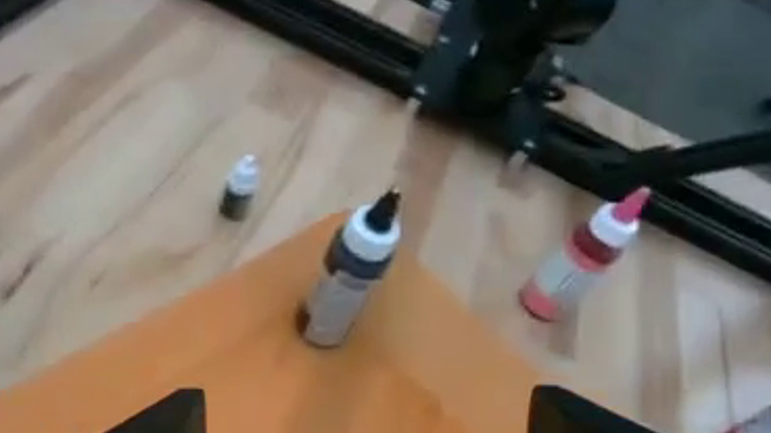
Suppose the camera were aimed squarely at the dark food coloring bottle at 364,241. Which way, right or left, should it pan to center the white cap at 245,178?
left

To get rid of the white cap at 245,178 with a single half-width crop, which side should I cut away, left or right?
left

